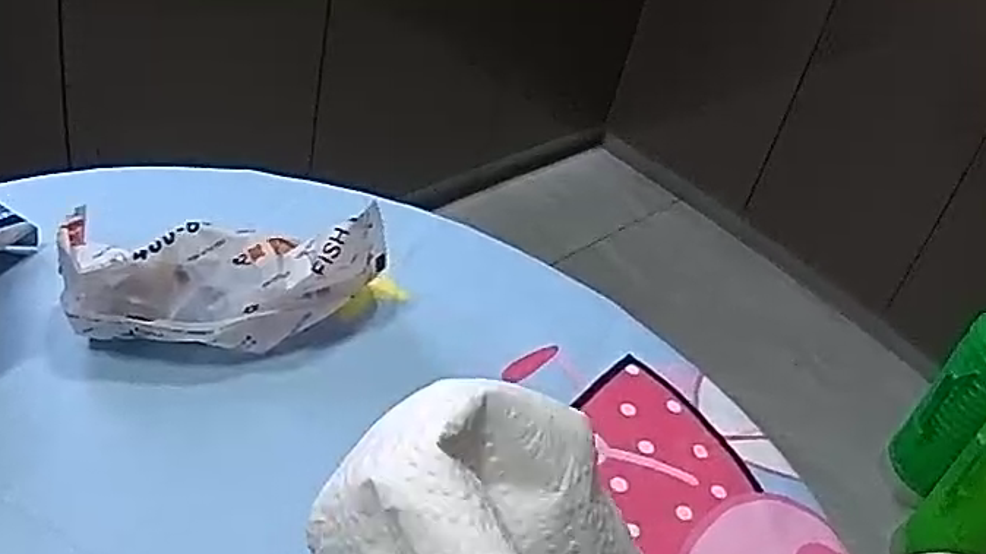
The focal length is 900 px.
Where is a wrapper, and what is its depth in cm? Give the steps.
Location: (243, 291)
Edges: (221, 228), (223, 348)
Span in the image = sqrt((223 - 221)^2 + (348 - 228)^2) = 120 px
True span ≈ 4.8 cm
Distance from the camera = focal length * true span / span in the image = 900 * 4.8 / 120 = 36.0 cm
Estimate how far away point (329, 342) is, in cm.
37.3
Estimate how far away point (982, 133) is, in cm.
112.6
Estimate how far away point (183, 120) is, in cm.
93.1
